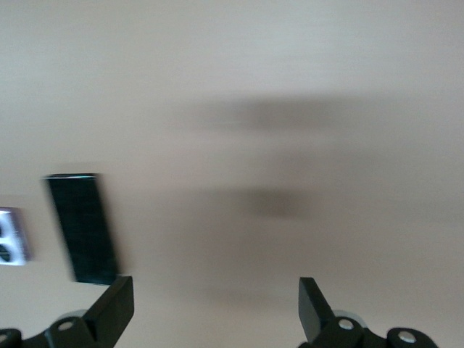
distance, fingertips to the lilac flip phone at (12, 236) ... 37.3 cm.
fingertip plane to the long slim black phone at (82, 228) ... 19.3 cm.
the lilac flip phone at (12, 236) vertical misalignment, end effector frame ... Down 4.0 cm.
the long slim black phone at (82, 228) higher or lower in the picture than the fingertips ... Higher.
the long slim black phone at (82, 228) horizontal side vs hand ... Left.
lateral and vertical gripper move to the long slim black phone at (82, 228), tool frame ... Left 18.6 cm, down 2.1 cm.
